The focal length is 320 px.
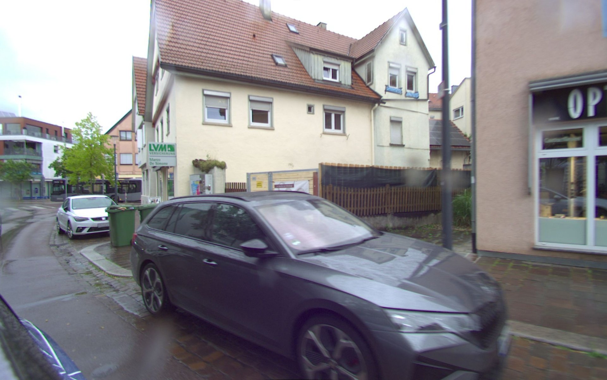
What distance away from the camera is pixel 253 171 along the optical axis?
519 inches

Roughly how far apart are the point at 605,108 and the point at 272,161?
34.6ft

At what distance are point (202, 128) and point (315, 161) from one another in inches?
204

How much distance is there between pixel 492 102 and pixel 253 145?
9.23 meters

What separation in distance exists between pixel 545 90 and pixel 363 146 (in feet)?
35.2

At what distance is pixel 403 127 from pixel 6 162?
60.2m

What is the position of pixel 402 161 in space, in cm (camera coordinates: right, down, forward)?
(568, -147, 1718)

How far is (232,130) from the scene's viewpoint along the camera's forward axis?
12738 mm

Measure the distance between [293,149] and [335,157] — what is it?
7.32 feet

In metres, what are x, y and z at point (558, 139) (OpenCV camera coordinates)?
(4.31, -0.80, 5.23)

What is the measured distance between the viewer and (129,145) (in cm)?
4484

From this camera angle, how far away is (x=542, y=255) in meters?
5.31

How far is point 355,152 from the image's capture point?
15576mm

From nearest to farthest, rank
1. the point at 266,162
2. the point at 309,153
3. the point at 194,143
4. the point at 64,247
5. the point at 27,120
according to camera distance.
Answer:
the point at 64,247 < the point at 194,143 < the point at 266,162 < the point at 309,153 < the point at 27,120

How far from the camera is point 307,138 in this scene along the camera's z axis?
1434 centimetres

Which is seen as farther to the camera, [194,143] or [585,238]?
[194,143]

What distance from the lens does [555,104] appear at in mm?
5108

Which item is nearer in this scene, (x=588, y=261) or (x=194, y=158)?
(x=588, y=261)

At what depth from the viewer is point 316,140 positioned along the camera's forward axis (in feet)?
47.9

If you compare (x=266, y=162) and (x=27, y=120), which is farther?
(x=27, y=120)

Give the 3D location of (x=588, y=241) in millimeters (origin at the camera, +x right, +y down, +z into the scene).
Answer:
(4610, 817, 5015)

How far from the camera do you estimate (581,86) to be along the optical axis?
4.94 m

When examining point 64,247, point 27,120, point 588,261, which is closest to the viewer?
point 588,261
